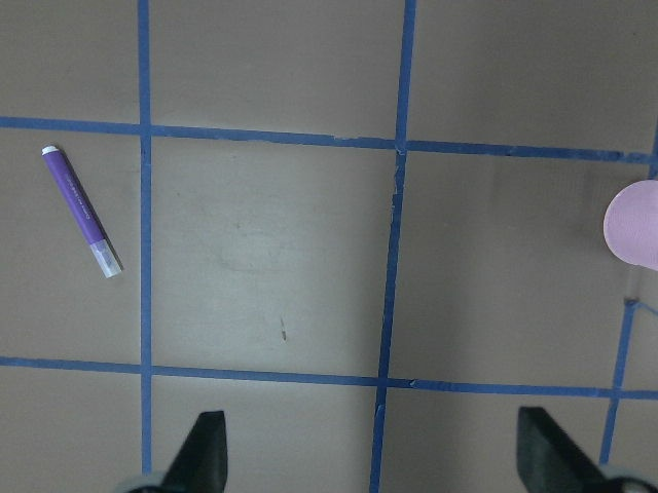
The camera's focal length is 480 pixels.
<question>Imagine arms parked at each side of the frame. Which arm, right or left, would need to stretch more to reach the pink cup?</question>
<answer>Left.</answer>
<question>Was the camera aimed too far right to have the pink cup centred?</question>
<answer>No.</answer>
